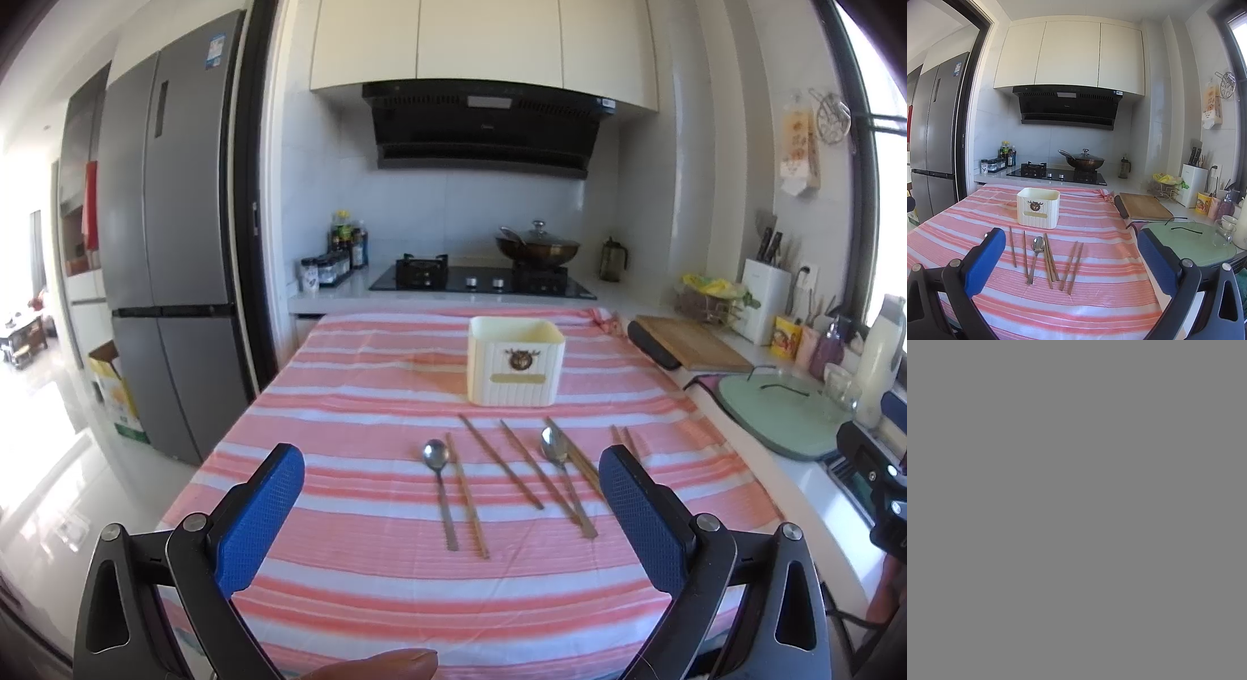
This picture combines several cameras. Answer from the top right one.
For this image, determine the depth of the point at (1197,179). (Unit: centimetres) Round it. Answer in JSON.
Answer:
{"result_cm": 75}
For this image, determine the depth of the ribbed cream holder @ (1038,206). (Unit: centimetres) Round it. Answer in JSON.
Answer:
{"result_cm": 58}
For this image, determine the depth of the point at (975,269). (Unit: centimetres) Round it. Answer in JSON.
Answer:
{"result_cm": 6}
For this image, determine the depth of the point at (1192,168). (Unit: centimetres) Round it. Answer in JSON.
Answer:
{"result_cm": 76}
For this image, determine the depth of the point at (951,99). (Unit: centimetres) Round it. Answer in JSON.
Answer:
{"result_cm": 89}
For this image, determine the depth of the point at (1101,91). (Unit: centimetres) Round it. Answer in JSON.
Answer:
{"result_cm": 113}
